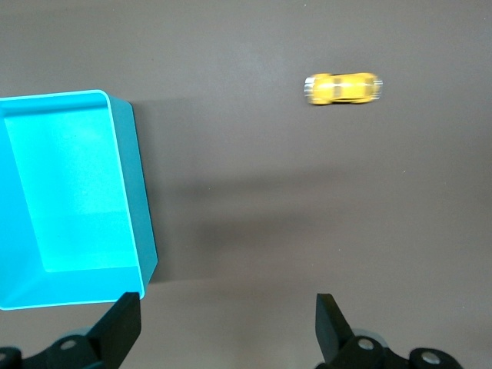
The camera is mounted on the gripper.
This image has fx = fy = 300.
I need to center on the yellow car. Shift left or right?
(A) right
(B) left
A
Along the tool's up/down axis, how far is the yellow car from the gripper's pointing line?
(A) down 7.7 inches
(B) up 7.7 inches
B
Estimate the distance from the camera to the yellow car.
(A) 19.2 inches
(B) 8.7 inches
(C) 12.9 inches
A
